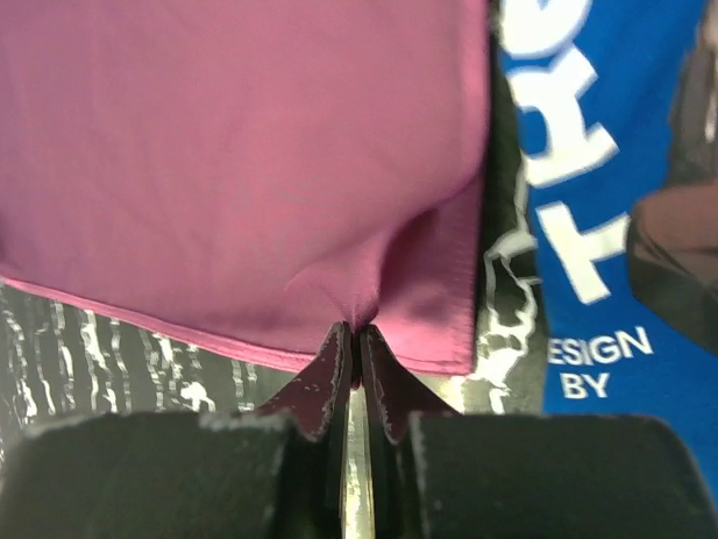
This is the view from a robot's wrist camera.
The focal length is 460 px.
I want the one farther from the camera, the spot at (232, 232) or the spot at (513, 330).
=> The spot at (232, 232)
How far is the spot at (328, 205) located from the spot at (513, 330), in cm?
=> 9.0 cm
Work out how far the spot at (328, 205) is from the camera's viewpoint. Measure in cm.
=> 19.4 cm
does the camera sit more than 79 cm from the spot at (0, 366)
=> No
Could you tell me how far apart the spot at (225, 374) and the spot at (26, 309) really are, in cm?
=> 28.2 cm
